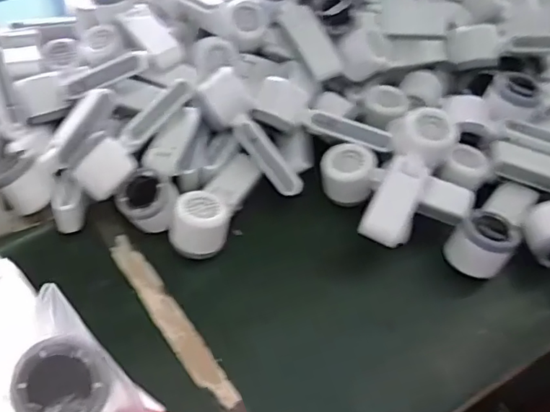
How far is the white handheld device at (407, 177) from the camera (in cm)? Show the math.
Edge pixels: (437, 108), (371, 240)
Actual span: about 16.6 cm
Span in pixels = sqrt((437 - 371)^2 + (240 - 108)^2) = 148 px
Focal length: about 550 px
Depth = focal length * actual span / span in pixels = 550 * 16.6 / 148 = 61.7 cm
